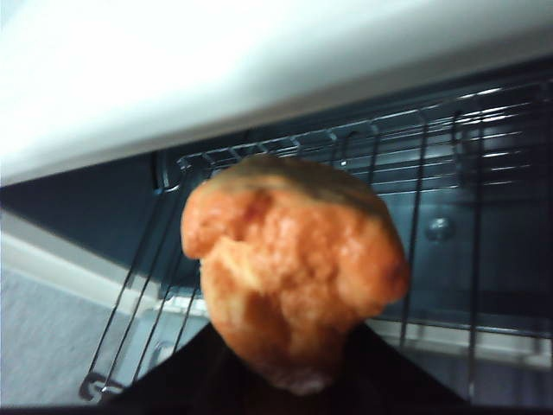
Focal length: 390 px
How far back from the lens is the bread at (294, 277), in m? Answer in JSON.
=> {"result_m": 0.075}
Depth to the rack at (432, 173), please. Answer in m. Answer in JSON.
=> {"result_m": 0.224}
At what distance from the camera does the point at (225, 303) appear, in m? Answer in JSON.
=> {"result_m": 0.077}
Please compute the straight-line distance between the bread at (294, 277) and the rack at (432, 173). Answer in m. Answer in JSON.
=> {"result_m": 0.174}
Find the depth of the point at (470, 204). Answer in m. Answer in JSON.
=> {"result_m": 0.206}
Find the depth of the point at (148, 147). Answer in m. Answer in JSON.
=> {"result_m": 0.110}
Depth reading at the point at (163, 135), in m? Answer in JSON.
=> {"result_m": 0.102}
